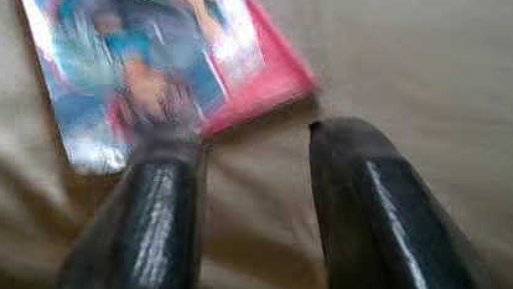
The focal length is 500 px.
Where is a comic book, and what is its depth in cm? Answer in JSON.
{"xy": [151, 37], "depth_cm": 32.1}
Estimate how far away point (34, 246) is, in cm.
27.4
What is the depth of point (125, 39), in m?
0.321
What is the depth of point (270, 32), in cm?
32.2
